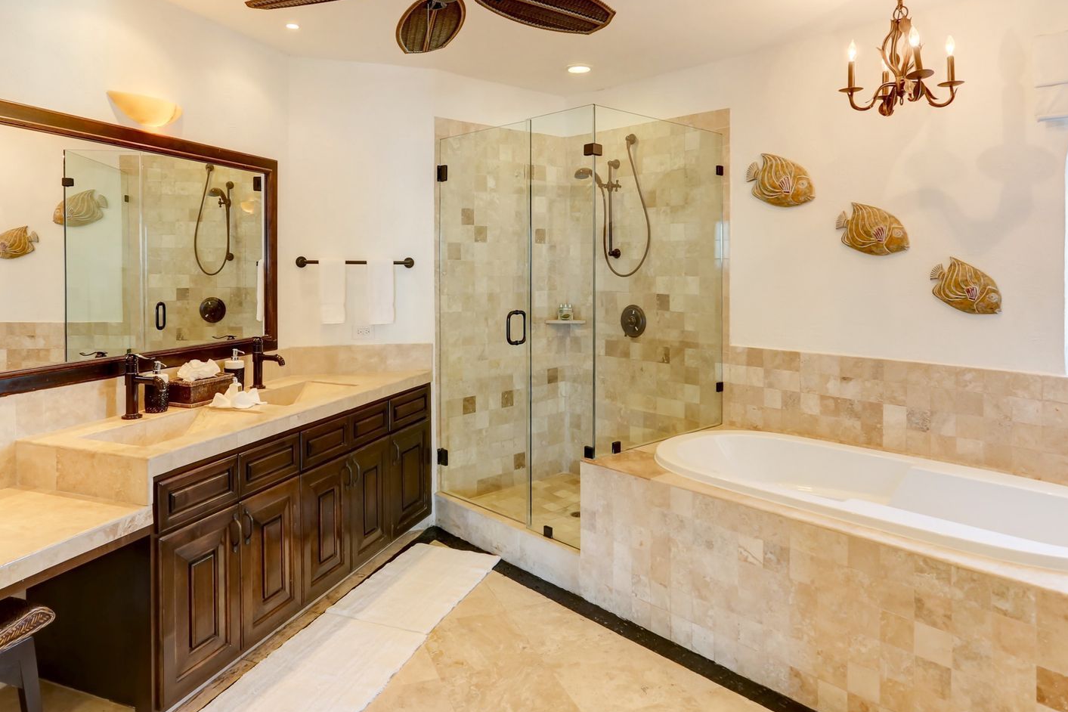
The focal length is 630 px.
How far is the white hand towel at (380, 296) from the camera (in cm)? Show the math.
Edge pixels: (381, 259), (380, 325)
Actual span ≈ 36.7 cm
Apparent span = √((381 − 380)² + (325 − 259)²) = 66 px
Distance from the camera = focal length × actual span ÷ apparent span = 630 × 36.7 ÷ 66 = 350.3 cm
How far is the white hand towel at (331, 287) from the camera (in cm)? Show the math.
Edge pixels: (331, 259), (334, 324)
Actual span ≈ 36.0 cm
Apparent span = √((334 − 331)² + (324 − 259)²) = 65 px
Distance from the camera = focal length × actual span ÷ apparent span = 630 × 36.0 ÷ 65 = 348.9 cm
